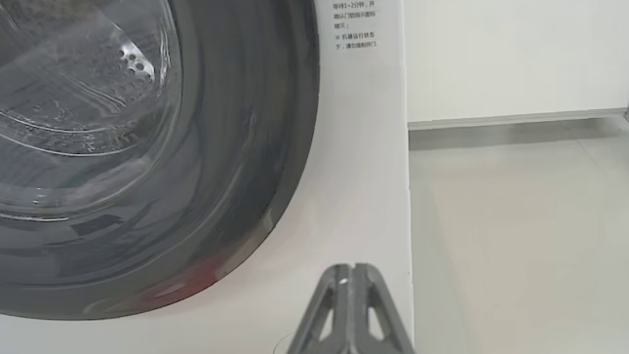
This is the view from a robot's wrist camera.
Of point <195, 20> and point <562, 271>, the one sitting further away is point <562, 271>.
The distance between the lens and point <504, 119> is 1011 mm.
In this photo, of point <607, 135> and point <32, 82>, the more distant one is point <607, 135>.
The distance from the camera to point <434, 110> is 1021 mm.
